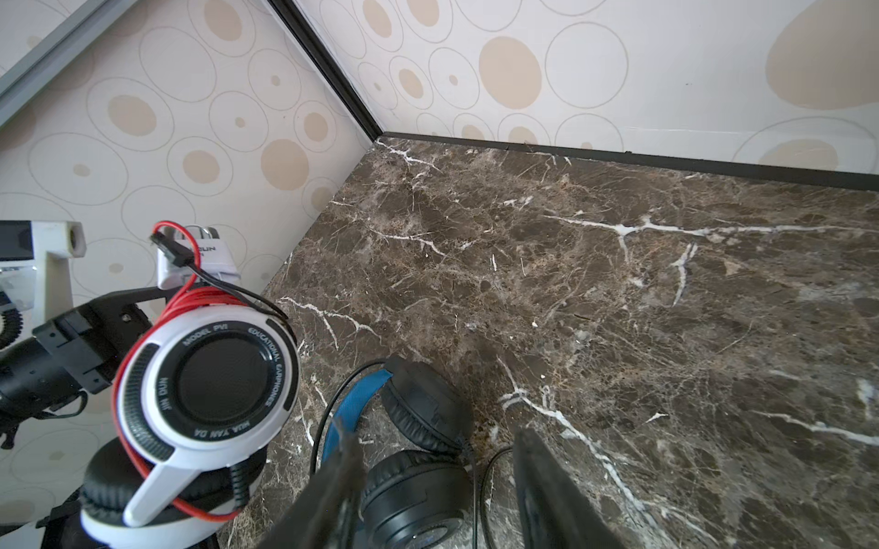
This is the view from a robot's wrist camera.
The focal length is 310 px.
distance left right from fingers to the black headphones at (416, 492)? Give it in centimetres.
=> 1.6 cm left
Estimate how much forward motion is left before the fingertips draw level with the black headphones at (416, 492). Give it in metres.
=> approximately 0.087 m
